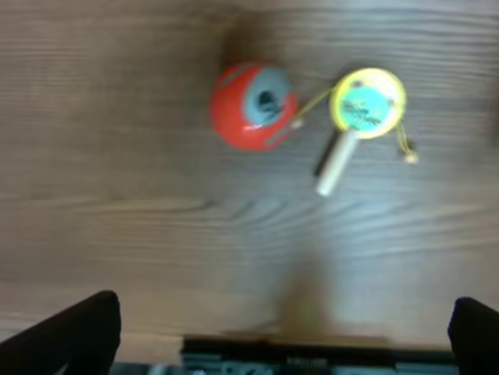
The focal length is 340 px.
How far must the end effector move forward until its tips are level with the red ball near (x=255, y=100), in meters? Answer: 0.130 m
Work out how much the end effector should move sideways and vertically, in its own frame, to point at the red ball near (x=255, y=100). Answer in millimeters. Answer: left by 19 mm, then up by 31 mm
